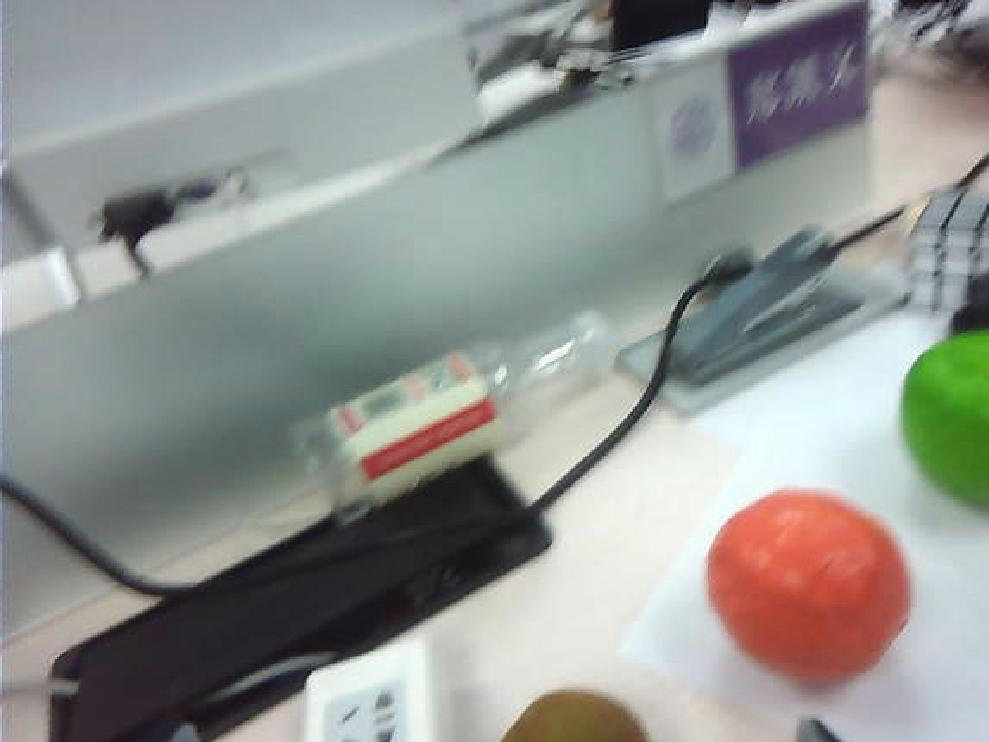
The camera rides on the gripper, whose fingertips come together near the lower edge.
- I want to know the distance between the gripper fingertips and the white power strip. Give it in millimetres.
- 248 mm
